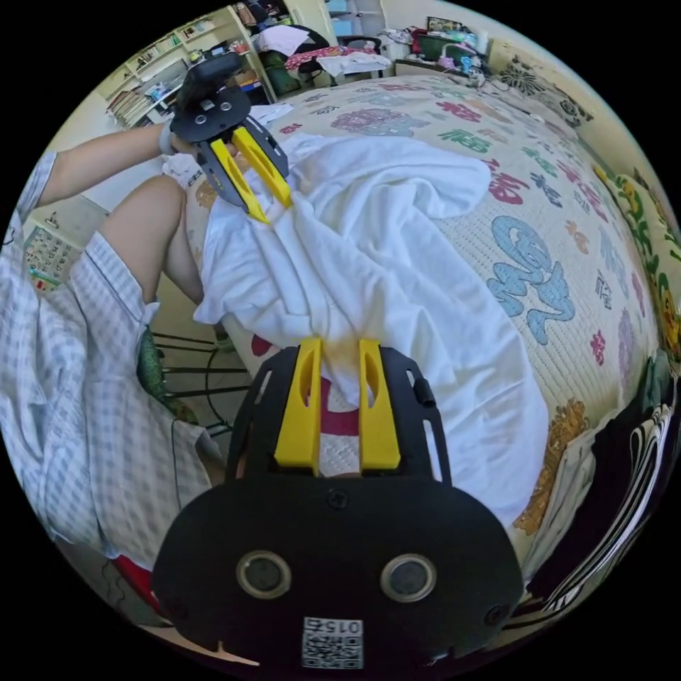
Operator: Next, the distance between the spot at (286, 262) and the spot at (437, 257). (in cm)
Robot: 15.6 cm.
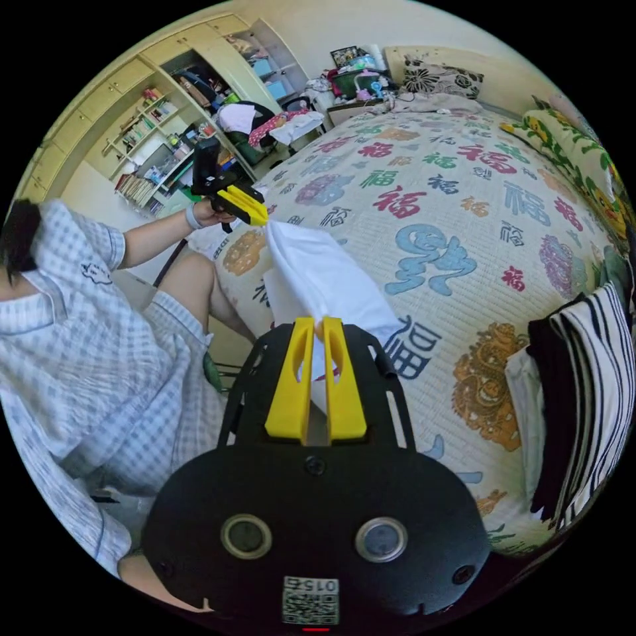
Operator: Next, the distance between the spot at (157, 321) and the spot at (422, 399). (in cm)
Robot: 61.4 cm.
